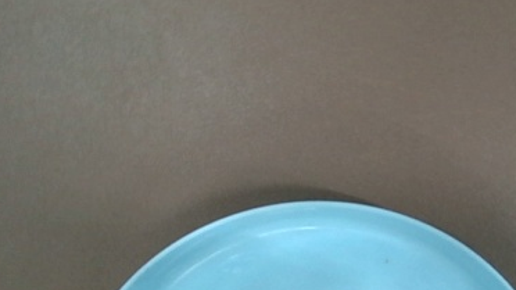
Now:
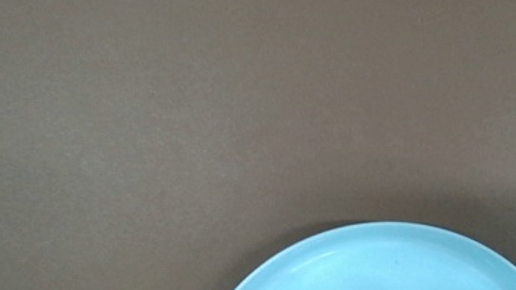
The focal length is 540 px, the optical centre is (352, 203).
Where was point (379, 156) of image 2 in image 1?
[405, 127]
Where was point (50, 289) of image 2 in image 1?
out of view
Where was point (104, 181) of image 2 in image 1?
[58, 56]
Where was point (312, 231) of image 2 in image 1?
[297, 194]
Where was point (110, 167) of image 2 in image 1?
[70, 41]
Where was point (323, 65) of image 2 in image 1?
out of view
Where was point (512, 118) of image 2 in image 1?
out of view
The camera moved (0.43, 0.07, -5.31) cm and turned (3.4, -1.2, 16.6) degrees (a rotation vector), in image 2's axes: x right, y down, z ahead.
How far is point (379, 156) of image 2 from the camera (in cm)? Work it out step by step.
Same point in image 1: (405, 127)
Lens distortion: small
Without the rotation = (405, 127) rotated by (-3.4, 1.2, -16.6) degrees = (397, 145)
Parallax in x = 397 − 379 = 18 px
Pixels from centre = 397 − 352 = 45 px
Depth = (focal length × move right − pixels from centre × move ahead) ÷ parallax = (540 × 0.43 − 45 × (-5.31)) ÷ 18 = (232.2 − (-238.95)) ÷ 18 = 471.15 ÷ 18 = 26.2 cm
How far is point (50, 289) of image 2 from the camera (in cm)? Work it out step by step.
Same point in image 1: out of view, so can't triangulate
Estimated depth ≈ 25.5 cm
